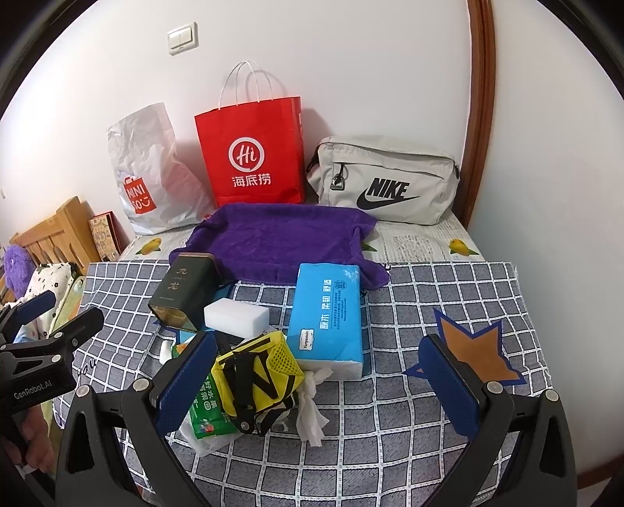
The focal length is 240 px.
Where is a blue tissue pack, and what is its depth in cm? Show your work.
Location: (328, 312)
Edge pixels: (290, 321), (361, 321)
Span in the image = 361 - 290 = 71 px
True span: about 8.5 cm
Depth = focal length * true span / span in the image = 240 * 8.5 / 71 = 28.7 cm
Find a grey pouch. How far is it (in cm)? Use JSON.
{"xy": [382, 179], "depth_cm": 48.5}
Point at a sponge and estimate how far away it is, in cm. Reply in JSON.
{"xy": [236, 316], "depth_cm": 30.1}
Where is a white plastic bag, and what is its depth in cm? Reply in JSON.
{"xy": [156, 172], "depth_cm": 41.7}
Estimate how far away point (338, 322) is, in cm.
27.4
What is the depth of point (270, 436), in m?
0.22
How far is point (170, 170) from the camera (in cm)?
44.6
